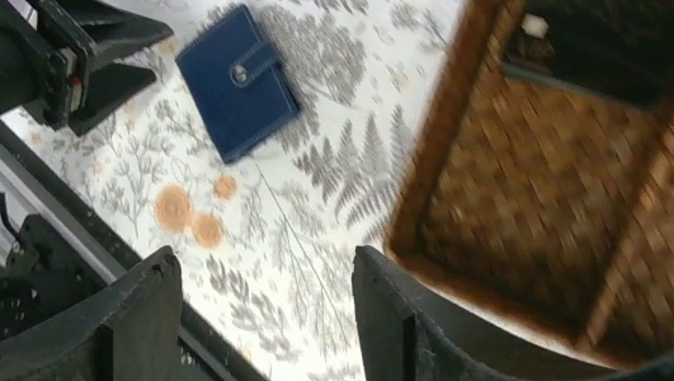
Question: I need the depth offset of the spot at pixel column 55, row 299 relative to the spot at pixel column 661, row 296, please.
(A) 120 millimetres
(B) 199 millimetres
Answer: (A)

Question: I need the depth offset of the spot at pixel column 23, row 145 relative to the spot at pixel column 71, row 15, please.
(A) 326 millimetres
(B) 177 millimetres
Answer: (B)

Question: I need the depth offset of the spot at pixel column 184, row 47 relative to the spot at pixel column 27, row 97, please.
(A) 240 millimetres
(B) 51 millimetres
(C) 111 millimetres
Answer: (C)

